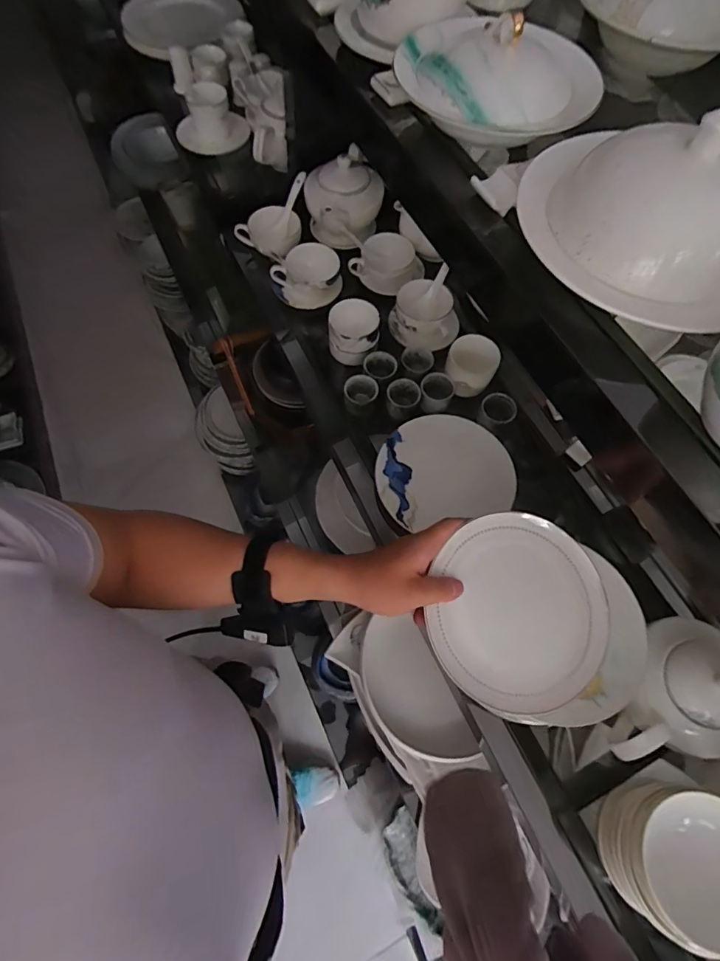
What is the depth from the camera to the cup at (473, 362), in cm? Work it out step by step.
Edges: (473, 333), (473, 397)
Actual size across the view ≈ 9.3 cm
Size in pixels = 397 - 333 = 64 px
Focal length ≈ 480 px
Depth = focal length × actual size / size in pixels = 480 × 9.3 / 64 = 69.8 cm
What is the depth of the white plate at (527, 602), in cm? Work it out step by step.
Edges: (516, 512), (516, 715)
Actual size across the view ≈ 19.9 cm
Size in pixels = 715 - 512 = 203 px
Depth = focal length × actual size / size in pixels = 480 × 19.9 / 203 = 47.1 cm
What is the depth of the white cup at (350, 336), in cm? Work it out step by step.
Edges: (354, 297), (354, 366)
Actual size across the view ≈ 10.4 cm
Size in pixels = 366 - 297 = 69 px
Depth = focal length × actual size / size in pixels = 480 × 10.4 / 69 = 72.3 cm
